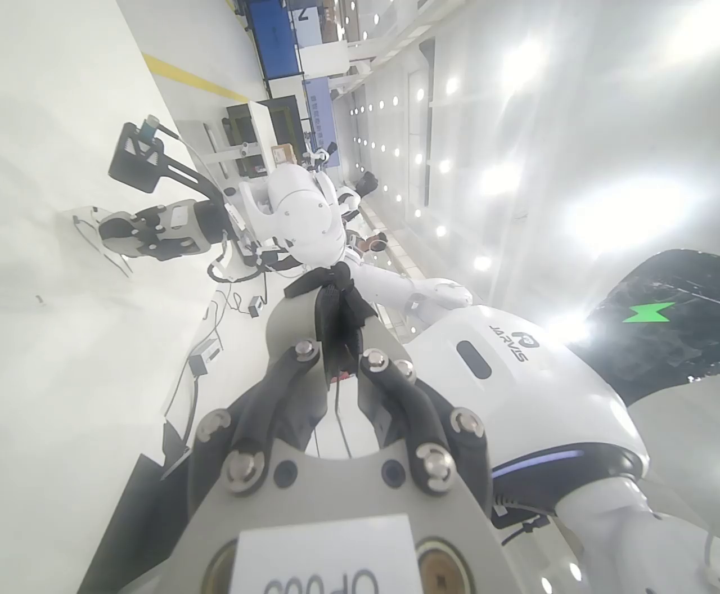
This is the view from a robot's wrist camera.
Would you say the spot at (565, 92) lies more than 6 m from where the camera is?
No
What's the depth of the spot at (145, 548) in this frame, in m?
The depth is 0.521 m.
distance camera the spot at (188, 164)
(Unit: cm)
That's 61.9 cm.
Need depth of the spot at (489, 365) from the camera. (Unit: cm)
The spot at (489, 365) sits about 35.6 cm away.
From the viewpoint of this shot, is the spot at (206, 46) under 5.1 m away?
Yes
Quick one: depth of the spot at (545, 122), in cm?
Estimated at 361.3 cm.
